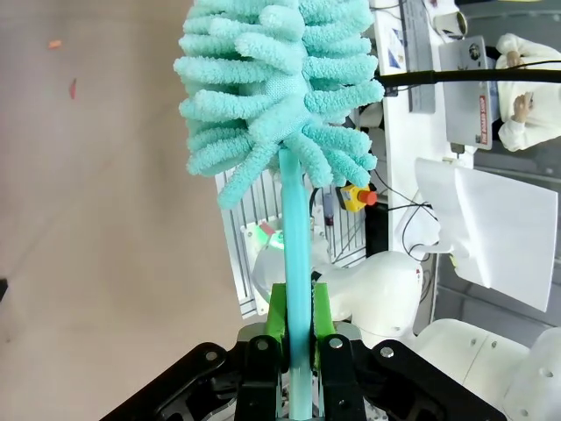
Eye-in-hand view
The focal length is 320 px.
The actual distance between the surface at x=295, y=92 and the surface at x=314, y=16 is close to 3.1 centimeters.
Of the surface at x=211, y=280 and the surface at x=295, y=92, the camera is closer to the surface at x=295, y=92.
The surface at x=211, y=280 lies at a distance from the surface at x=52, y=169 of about 32.7 centimeters.
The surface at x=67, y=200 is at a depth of 38.9 centimeters.
